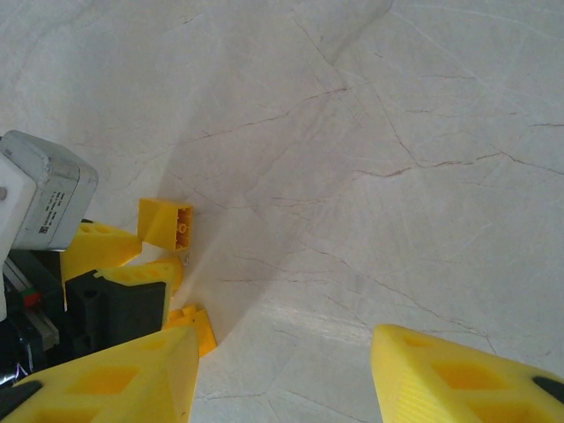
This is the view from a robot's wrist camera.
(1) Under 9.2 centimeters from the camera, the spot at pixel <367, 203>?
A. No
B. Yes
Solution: A
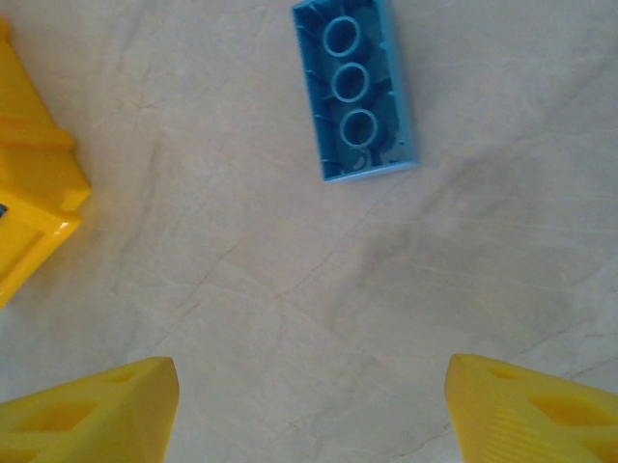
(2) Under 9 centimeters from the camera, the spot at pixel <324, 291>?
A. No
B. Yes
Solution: A
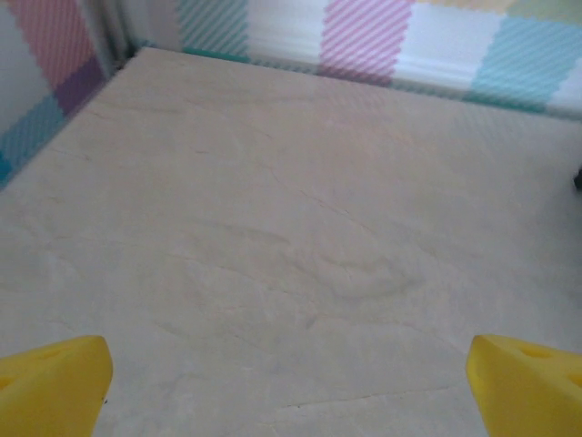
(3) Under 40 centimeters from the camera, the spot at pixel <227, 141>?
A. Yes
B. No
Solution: A
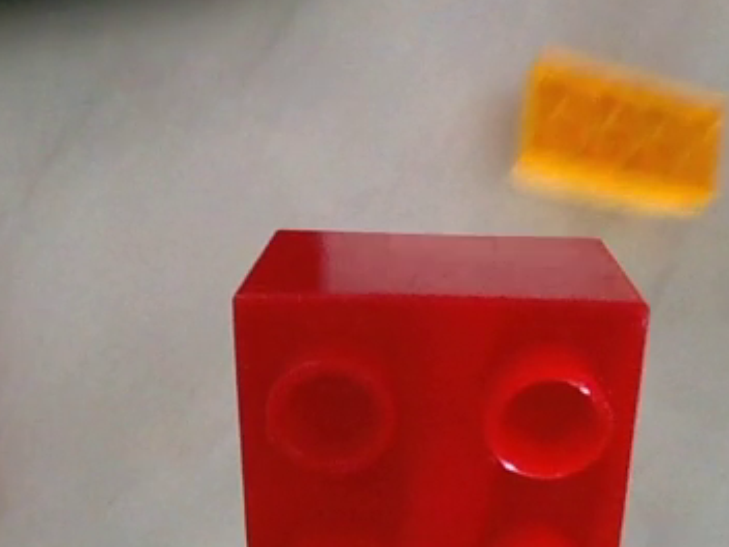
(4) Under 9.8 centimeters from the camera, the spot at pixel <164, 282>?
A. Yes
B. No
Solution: B
